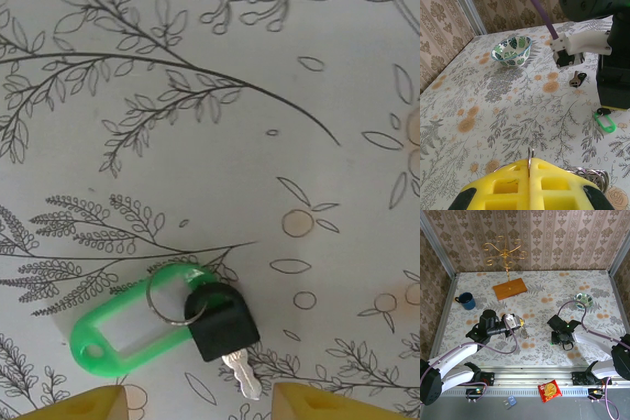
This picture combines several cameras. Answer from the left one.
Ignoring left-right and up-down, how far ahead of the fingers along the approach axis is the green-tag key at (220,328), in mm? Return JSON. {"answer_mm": 30}
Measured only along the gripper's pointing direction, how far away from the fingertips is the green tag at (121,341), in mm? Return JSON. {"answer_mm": 33}
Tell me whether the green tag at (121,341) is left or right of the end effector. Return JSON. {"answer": "left"}
